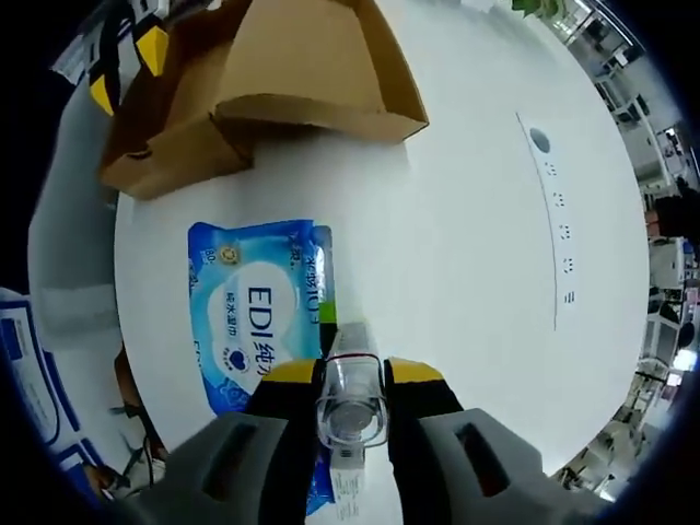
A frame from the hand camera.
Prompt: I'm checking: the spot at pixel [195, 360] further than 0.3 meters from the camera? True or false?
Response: False

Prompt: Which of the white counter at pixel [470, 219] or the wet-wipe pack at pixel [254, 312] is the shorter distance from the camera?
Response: wet-wipe pack

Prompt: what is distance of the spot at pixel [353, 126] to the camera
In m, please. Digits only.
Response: 0.149

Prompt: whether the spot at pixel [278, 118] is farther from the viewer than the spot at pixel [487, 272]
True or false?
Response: False

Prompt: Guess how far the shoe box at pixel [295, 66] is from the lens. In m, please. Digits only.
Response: 0.141

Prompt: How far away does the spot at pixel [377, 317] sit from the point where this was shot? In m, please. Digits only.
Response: 0.190

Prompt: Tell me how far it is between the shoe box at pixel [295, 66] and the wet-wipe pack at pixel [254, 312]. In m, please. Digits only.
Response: 0.204

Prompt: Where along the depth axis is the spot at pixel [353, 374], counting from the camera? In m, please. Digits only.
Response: 0.094

